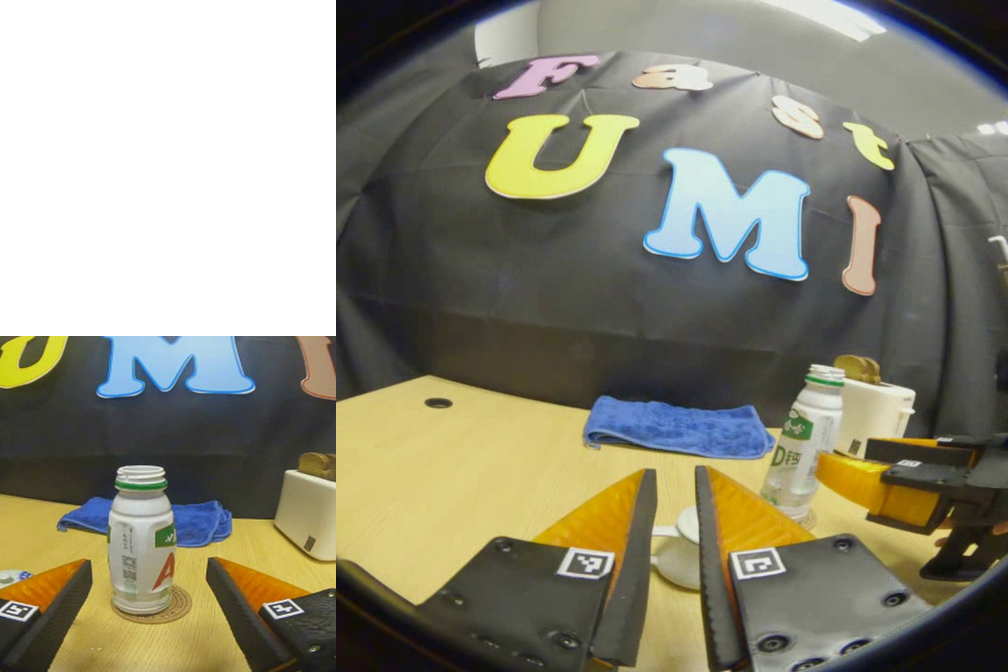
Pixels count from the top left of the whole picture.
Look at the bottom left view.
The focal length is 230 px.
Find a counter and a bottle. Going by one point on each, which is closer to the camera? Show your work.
Counter: at (10, 525), depth ≈ 45.5 cm
Bottle: at (140, 539), depth ≈ 18.7 cm
Compare the depths: 18.7 < 45.5
Closer to the camera: bottle
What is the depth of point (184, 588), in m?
0.258
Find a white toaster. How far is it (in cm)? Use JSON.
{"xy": [326, 514], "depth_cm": 26.0}
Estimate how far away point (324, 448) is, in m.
0.426
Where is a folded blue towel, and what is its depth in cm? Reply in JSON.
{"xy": [190, 518], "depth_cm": 42.5}
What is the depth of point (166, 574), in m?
0.203
